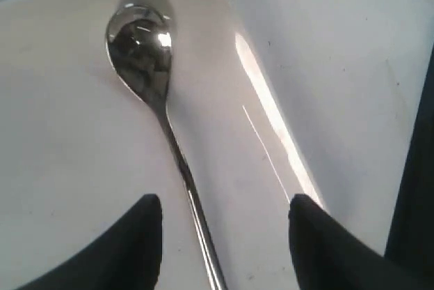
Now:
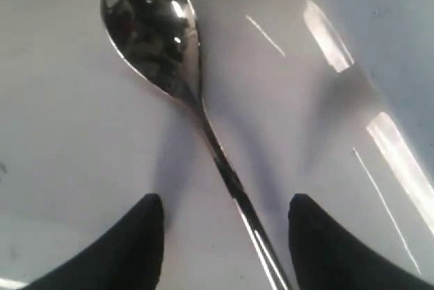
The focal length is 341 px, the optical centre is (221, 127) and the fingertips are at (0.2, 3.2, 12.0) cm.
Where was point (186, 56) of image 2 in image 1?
[163, 73]
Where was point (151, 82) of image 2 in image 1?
[131, 89]
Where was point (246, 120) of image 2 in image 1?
[196, 126]
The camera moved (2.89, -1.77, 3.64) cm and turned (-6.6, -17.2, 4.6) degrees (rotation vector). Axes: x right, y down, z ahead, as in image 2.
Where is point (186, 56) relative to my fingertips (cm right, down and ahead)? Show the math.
In image 1: (163, 73)
Lens distortion: small
Corrected for the turn = (163, 73) rotated by (6.6, 17.2, -4.6) degrees = (260, 33)
Shift in x = 260 - 186 = 74 px
Pixels from centre = 260 - 221 = 39 px
Depth = (focal length · move right - pixels from centre · move ahead) / shift = (341 · 2.89 - 39 · 3.64) / 74 = (985.49 - 141.96) / 74 = 843.53 / 74 = 11.4 cm
Right of the camera = (x - centre x) · depth / focal length = (186 - 221) · 11.4 / 341 = -1.2 cm
Down from the camera = (y - centre y) · depth / focal length = (56 - 127) · 11.4 / 341 = -2.4 cm
Offset = (right, down, depth) - fingertips = (-1.2, -2.4, 11.4) - (0.2, 3.2, 12.0) = (-1.4, -5.6, -0.6) cm
Between the fingers? no
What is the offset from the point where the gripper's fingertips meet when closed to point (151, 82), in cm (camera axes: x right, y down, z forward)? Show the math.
In image 1: (131, 89)
Lens distortion: small
Corrected for the turn = (131, 89) rotated by (6.6, 17.2, -4.6) degrees = (230, 53)
Shift in x = 230 - 151 = 79 px
Pixels from centre = 230 - 221 = 9 px
Depth = (focal length · move right - pixels from centre · move ahead) / shift = (341 · 2.89 - 9 · 3.64) / 79 = (985.49 - 32.76) / 79 = 952.73 / 79 = 12.1 cm
Right of the camera = (x - centre x) · depth / focal length = (151 - 221) · 12.1 / 341 = -2.5 cm
Down from the camera = (y - centre y) · depth / focal length = (82 - 127) · 12.1 / 341 = -1.6 cm
Offset = (right, down, depth) - fingertips = (-2.5, -1.6, 12.1) - (0.2, 3.2, 12.0) = (-2.7, -4.8, 0.1) cm
Between the fingers? no
